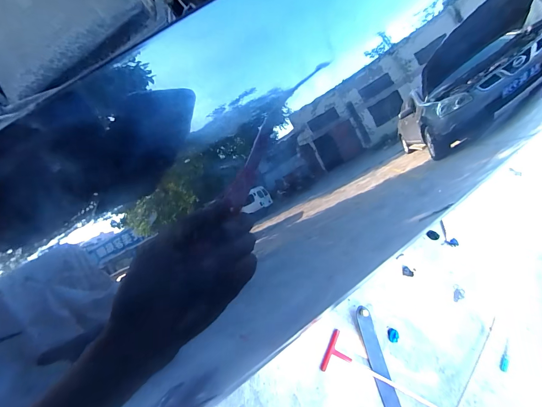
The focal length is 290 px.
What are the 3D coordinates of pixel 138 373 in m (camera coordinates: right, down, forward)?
(-0.085, 0.109, 0.187)

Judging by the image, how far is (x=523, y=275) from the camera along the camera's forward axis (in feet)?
3.975

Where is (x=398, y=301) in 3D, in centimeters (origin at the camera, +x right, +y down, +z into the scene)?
(46.3, 35.4, 105.8)

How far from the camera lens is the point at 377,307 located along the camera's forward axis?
1.034 meters

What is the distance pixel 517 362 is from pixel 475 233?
1.589ft

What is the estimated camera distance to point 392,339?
1.004 m

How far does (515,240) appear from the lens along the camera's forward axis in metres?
1.248

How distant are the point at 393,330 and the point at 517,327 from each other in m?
0.529

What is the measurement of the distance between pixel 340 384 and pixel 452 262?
632 millimetres

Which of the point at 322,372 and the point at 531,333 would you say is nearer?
the point at 322,372

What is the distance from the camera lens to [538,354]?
1.100 m

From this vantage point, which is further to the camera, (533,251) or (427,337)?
(533,251)

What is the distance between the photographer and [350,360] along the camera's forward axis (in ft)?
3.108

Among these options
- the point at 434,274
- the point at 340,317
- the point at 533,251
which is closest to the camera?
the point at 340,317

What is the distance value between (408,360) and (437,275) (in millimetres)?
332

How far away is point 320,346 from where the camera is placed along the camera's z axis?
38.47 inches

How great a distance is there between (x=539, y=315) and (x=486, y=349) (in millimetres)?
294

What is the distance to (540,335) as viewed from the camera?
112.5 centimetres

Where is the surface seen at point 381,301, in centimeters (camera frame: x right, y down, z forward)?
(39.3, 35.0, 104.3)

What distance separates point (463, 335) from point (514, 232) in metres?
0.544

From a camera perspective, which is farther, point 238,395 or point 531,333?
point 531,333

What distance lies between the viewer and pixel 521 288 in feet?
3.910

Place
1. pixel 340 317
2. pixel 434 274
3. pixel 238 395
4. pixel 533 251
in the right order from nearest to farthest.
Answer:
pixel 238 395, pixel 340 317, pixel 434 274, pixel 533 251
